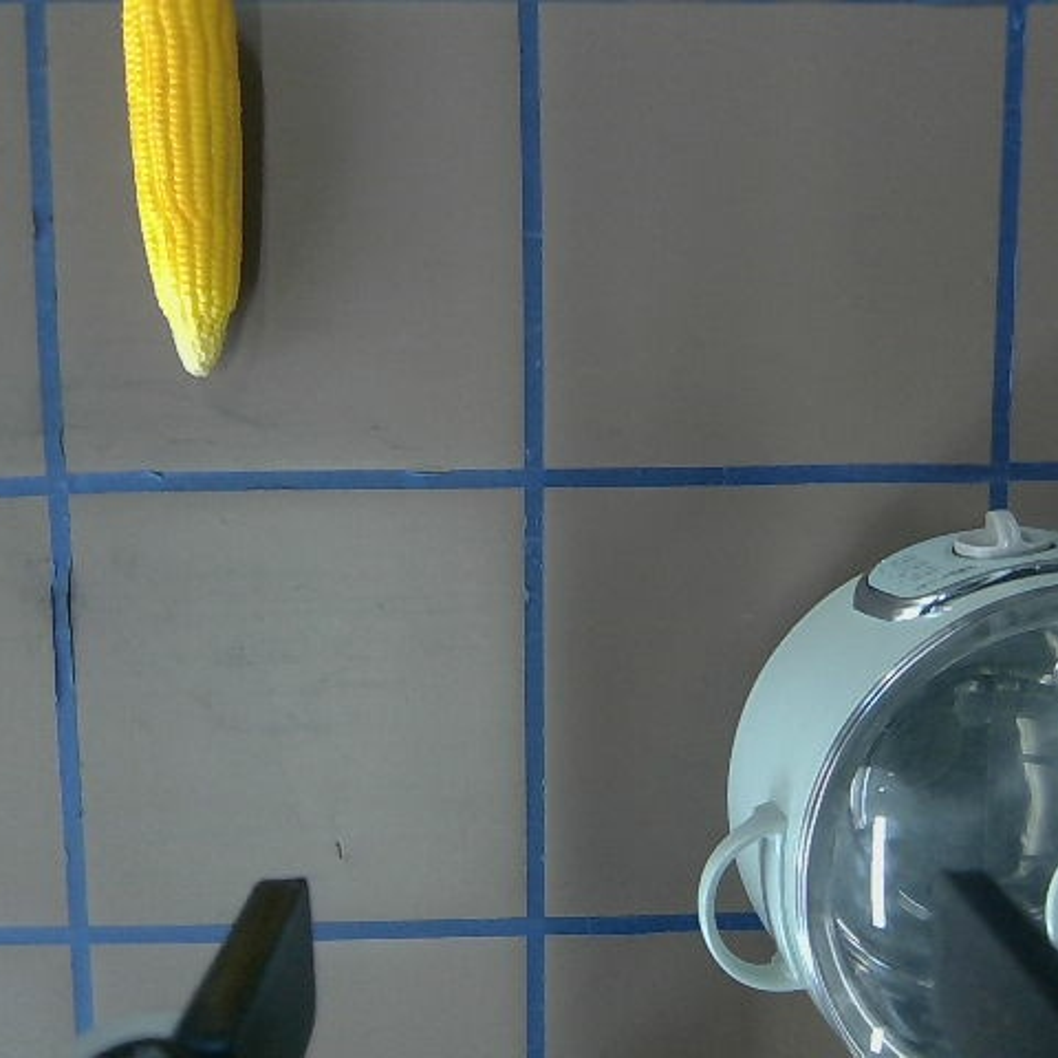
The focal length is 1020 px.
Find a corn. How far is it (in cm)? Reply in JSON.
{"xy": [179, 42], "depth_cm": 45.7}
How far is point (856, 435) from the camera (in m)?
0.52
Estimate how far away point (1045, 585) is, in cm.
40.2
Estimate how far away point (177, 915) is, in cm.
53.5
